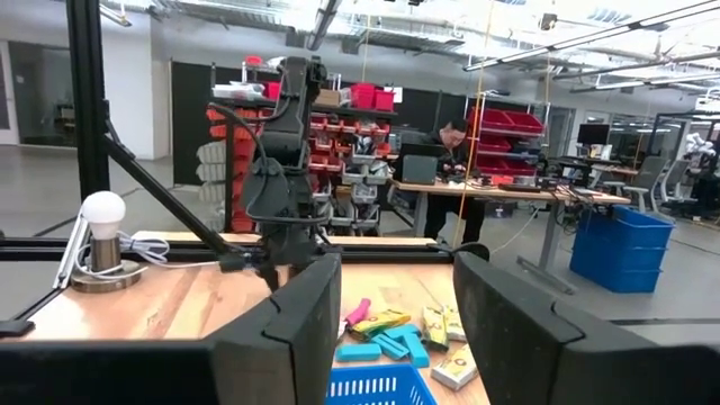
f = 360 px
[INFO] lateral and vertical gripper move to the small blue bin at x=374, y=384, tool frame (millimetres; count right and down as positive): (3, 246)
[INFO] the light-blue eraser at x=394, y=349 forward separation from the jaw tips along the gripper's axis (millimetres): 290
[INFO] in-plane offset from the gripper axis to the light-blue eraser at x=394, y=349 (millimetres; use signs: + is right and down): (34, 296)
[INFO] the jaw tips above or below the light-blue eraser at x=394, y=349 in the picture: above
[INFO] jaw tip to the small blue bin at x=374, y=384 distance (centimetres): 31
